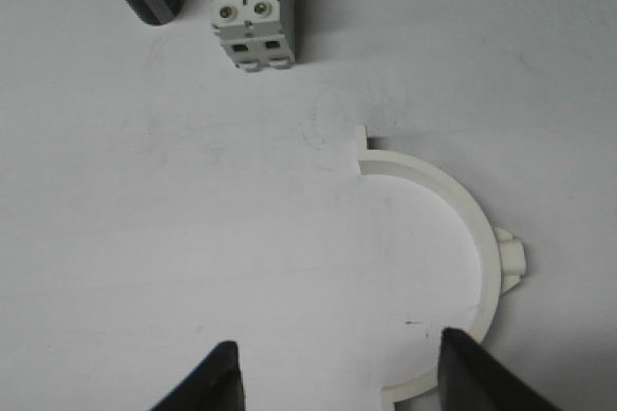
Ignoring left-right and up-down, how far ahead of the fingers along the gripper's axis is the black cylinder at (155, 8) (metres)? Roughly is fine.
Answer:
0.23 metres
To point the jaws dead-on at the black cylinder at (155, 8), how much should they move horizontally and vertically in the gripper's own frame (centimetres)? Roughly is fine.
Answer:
Left by 11 centimetres and up by 9 centimetres
